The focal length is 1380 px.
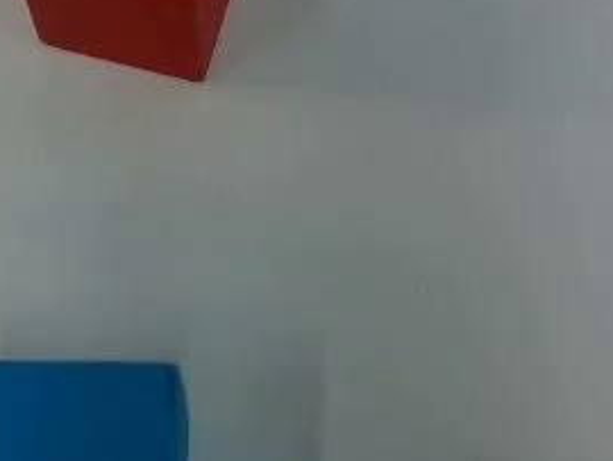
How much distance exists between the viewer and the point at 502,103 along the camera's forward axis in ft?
1.303

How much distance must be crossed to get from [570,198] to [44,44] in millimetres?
154

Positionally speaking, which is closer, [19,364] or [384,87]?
[19,364]

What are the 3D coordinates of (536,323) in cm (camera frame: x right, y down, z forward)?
(6.1, 2.5, 37.3)

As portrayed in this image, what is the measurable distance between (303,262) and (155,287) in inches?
1.60

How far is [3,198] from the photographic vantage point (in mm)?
383

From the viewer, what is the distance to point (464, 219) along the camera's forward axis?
38.4 centimetres

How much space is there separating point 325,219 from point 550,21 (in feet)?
0.283

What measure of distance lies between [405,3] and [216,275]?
3.83 inches

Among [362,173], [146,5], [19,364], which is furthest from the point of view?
[362,173]

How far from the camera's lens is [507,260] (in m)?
0.380

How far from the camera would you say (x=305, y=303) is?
1.226 ft

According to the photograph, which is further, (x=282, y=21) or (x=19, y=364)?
(x=282, y=21)

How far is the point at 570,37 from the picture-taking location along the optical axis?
1.329ft

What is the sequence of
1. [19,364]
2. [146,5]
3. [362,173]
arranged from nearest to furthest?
[19,364], [146,5], [362,173]

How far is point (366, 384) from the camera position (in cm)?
36.5

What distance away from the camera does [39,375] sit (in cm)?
31.2

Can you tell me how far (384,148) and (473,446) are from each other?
0.087 metres

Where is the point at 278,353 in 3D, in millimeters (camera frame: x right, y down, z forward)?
(-7, 33, 368)

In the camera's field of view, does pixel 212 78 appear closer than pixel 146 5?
No

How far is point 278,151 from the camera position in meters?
0.390

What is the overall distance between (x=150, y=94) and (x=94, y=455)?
127 mm

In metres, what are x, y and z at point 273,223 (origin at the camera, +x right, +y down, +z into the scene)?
(-0.009, -0.002, 0.382)
